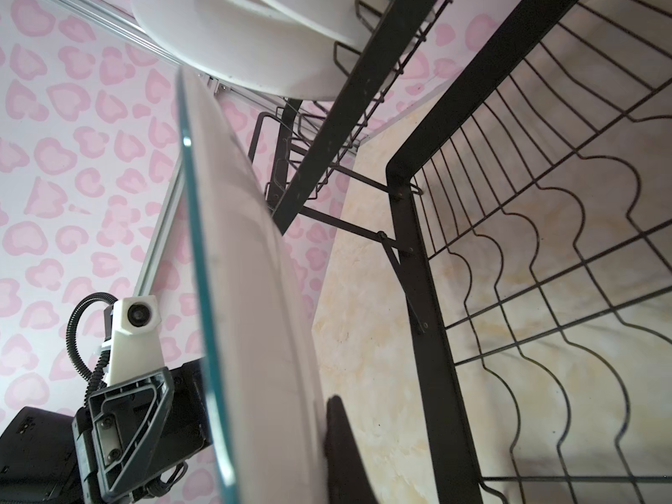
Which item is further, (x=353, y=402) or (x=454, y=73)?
(x=454, y=73)

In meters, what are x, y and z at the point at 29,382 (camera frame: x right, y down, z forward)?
(-0.630, 0.251, 0.514)

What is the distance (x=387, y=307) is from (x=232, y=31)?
0.398 m

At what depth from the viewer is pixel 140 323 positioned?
0.806 ft

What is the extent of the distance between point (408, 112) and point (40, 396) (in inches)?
37.25

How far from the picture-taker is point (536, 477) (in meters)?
0.245

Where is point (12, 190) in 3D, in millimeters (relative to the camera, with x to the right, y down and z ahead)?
(-650, -115, 499)

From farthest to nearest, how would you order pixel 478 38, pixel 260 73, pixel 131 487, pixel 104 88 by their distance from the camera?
1. pixel 104 88
2. pixel 478 38
3. pixel 260 73
4. pixel 131 487

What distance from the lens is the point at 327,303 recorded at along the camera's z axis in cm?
66.2

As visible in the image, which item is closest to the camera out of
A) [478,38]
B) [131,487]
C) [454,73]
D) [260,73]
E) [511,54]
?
[131,487]

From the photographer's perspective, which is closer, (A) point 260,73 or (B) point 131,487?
(B) point 131,487

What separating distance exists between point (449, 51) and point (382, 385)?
0.504 m

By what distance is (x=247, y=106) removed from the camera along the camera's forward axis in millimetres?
701

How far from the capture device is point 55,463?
20.6 centimetres

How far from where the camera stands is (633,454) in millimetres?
208

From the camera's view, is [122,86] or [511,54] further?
[122,86]

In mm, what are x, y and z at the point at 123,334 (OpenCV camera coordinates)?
(-191, 69, 234)

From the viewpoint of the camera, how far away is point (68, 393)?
545 millimetres

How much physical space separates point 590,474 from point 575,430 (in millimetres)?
25

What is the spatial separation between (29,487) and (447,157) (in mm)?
557

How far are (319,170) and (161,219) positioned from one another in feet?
1.773

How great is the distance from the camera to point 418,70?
1.753 feet

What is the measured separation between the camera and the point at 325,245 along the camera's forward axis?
80.7 cm
